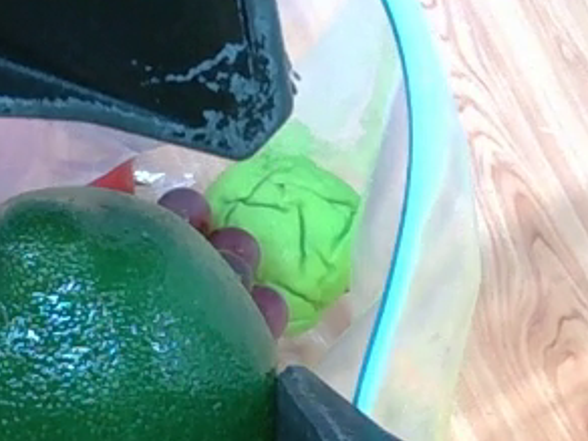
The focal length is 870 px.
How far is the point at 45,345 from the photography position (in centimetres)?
12.0

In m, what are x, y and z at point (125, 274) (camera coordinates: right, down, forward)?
(-0.025, 0.008, 0.127)

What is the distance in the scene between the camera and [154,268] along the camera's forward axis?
0.130 meters

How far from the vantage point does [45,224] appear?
0.129 m

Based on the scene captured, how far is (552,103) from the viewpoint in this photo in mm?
462

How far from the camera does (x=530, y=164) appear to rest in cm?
44.6

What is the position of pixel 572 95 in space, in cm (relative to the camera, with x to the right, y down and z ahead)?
(13.6, -6.1, 46.8)

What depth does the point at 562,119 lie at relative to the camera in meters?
0.461

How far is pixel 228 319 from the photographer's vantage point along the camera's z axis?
0.135 metres

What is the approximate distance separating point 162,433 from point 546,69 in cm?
38.9

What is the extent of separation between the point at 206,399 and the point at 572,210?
35.1 centimetres

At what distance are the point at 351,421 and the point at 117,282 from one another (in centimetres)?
3.9

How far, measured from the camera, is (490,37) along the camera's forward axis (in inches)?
18.23

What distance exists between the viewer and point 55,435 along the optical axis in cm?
11.8

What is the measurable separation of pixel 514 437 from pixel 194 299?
0.981ft

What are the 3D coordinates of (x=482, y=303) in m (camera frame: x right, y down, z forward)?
(0.083, 0.038, 0.412)
